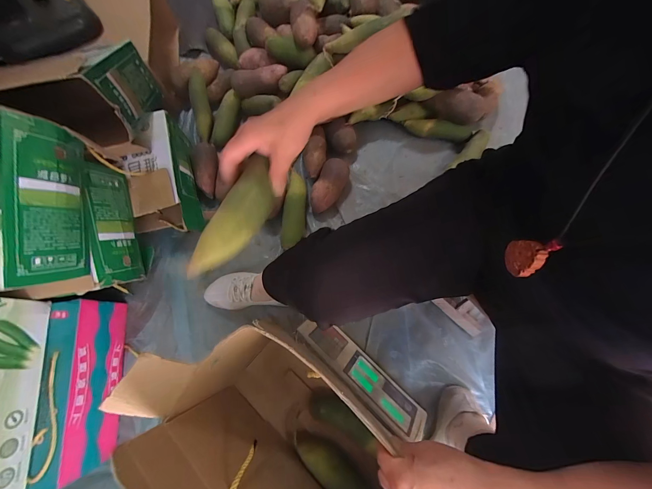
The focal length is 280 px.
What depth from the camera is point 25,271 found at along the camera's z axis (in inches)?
16.54

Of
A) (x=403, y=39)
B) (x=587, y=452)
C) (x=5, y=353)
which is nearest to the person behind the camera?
(x=403, y=39)

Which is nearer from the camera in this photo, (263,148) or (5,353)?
(263,148)

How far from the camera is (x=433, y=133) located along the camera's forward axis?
81.6 centimetres

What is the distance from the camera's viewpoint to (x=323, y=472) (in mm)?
487

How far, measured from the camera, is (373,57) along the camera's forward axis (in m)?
0.34

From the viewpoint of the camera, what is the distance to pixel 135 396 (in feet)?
0.93

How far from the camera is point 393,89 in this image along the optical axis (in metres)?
0.36

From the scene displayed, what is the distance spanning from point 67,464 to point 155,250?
0.46 metres

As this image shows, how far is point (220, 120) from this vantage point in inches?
33.70

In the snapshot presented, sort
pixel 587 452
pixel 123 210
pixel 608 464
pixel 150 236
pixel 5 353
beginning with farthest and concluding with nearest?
pixel 150 236 → pixel 123 210 → pixel 5 353 → pixel 587 452 → pixel 608 464

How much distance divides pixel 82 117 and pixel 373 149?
0.78 meters

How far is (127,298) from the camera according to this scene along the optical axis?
706 millimetres

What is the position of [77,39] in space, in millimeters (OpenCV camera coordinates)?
(-673, -558, 753)

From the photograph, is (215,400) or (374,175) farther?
(374,175)

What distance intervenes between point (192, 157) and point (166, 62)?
1.965 feet

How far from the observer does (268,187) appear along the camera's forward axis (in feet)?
1.15

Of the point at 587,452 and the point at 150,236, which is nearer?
the point at 587,452

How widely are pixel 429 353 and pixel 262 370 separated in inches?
15.41

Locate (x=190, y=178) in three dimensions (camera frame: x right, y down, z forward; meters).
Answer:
(-0.355, -0.173, 0.723)

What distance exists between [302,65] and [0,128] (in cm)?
66.4

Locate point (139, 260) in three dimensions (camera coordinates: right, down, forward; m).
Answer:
(-0.442, 0.038, 0.658)

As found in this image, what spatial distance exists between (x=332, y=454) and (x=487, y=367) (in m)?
0.42
